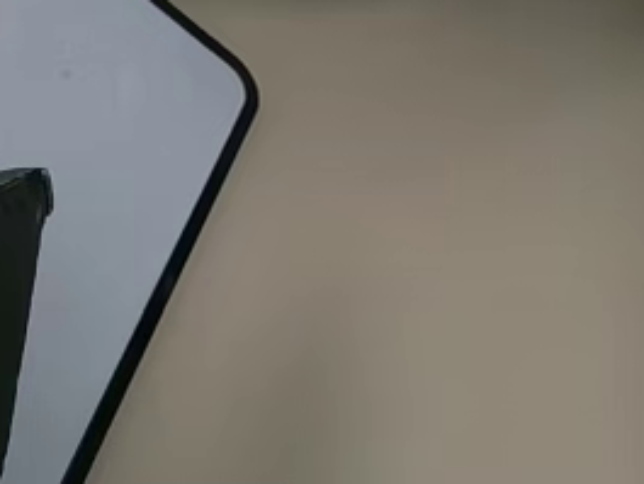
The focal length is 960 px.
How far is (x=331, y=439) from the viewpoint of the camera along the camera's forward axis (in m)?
0.220

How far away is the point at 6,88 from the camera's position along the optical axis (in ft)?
0.749

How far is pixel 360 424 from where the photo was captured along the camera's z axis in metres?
0.223

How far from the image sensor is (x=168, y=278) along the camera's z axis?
0.808 feet

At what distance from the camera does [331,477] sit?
0.215 meters

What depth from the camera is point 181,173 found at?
261 millimetres

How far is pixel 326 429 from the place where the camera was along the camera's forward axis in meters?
0.222

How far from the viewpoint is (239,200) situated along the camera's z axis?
26.9 cm

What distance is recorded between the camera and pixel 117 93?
254mm
